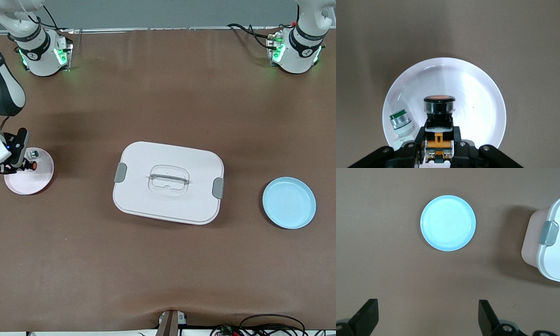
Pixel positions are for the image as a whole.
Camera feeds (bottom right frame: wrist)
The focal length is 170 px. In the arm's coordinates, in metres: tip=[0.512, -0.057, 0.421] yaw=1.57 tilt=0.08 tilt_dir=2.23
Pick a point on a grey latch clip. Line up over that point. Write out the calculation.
Grey latch clip: at (550, 232)
Where the gripper would land: (428, 258)
Offset right in the picture ≈ 0.325 m
Offset up in the picture ≈ 0.078 m
Picture right, in the arm's axes = (cos(yaw), sin(yaw)) = (cos(1.57), sin(1.57)) = (0.001, 1.000)
Picture up, in the arm's axes = (-sin(yaw), cos(yaw)) = (-1.000, 0.001)
Move = offset right · picture right + offset up · picture up = 0.325 · (0.001, 1.000) + 0.078 · (-1.000, 0.001) = (-0.078, 0.325) m
New position = tip + move = (0.512, -0.057) + (-0.078, 0.325) = (0.434, 0.268) m
Length of the move = √((-0.078)² + 0.325²) = 0.334 m
Lined up before the move (within 0.02 m)? 0.334 ≥ 0.02, so no
